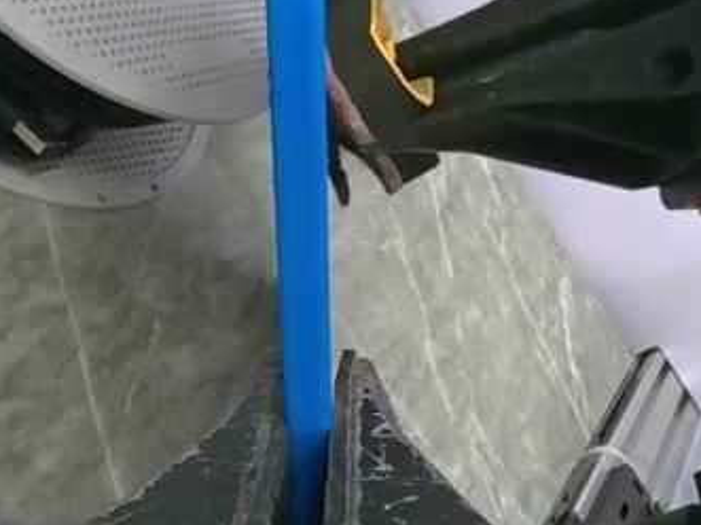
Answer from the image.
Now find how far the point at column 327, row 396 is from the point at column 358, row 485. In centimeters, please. Roughly 1.9 cm.
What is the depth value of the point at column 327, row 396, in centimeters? The point at column 327, row 396 sits about 10.8 cm away.
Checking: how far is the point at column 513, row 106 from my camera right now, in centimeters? I'd say 20.7 cm.
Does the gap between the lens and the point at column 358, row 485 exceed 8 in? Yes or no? no
